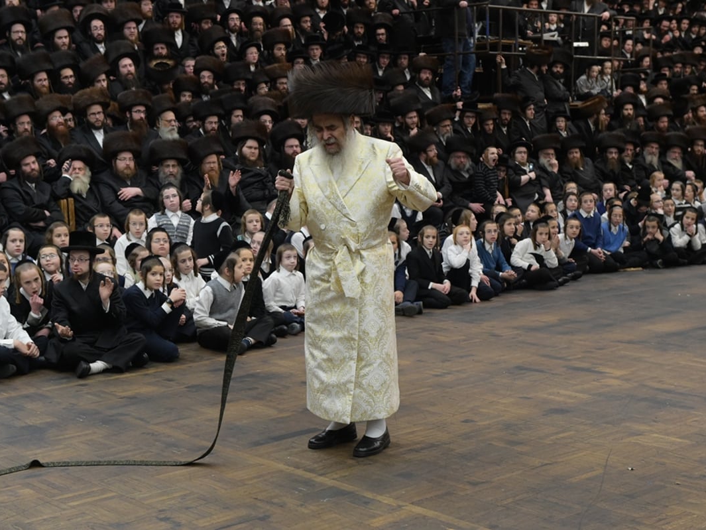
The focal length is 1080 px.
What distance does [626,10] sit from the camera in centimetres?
2046

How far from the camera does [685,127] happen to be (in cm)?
1776

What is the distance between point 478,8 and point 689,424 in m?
11.5

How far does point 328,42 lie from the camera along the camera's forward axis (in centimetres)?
1526

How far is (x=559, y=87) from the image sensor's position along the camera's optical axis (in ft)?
53.8

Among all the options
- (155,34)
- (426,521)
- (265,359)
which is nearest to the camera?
(426,521)

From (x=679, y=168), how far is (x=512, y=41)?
3.14 m

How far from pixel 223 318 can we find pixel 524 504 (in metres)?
4.35

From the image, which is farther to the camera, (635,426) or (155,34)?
(155,34)

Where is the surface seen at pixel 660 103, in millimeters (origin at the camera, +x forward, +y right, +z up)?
(17301, 4908, 2570)

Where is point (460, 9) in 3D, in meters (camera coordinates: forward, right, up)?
(15.43, 1.53, 3.64)

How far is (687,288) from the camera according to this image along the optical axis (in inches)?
438

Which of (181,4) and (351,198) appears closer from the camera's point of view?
(351,198)

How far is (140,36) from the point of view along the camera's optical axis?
527 inches

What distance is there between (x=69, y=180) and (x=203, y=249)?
5.38ft

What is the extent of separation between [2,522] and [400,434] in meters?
2.15

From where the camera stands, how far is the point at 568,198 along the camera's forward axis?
13.0 meters

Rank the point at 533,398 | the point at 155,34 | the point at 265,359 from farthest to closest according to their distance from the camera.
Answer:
1. the point at 155,34
2. the point at 265,359
3. the point at 533,398

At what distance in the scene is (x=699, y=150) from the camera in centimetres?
1674

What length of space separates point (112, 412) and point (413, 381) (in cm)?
195

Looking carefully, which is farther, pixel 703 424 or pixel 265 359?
pixel 265 359

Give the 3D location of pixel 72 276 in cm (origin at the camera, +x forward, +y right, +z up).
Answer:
(785, -204, -9)

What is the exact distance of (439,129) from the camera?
14.1m
